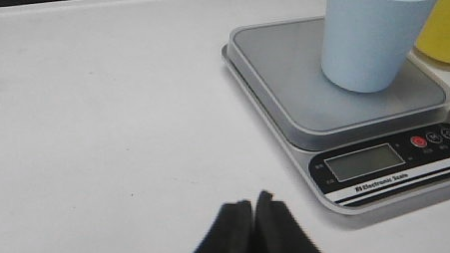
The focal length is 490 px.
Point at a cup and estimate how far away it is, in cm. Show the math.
Position in the image: (376, 28)
Edge pixels: (326, 17), (422, 27)
Size in pixels = √((422 - 326)² + (27 - 17)²) = 97 px
Physical size ≈ 6.5 cm
Depth = focal length × physical size / size in pixels = 490 × 6.5 / 97 = 32.8 cm
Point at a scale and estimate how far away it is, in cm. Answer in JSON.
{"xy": [367, 150], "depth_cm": 34.6}
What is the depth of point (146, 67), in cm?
43.3
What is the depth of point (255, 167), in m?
0.353
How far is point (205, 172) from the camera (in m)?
0.344
